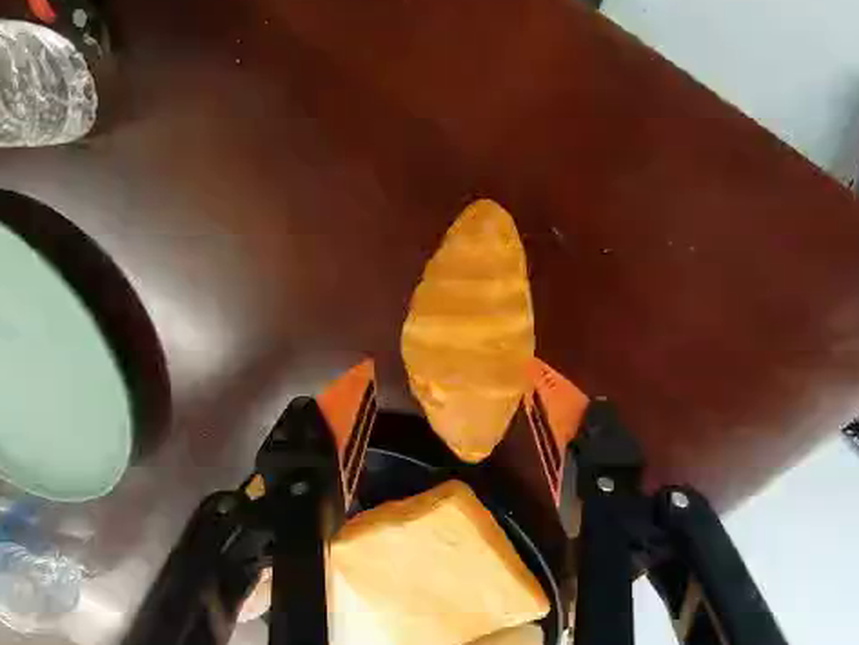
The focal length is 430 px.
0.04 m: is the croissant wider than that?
Yep.

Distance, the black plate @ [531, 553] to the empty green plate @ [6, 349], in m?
0.422 m.

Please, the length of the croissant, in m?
0.131 m.

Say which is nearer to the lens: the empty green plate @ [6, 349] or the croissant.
The croissant.

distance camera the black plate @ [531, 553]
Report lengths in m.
0.271 m.

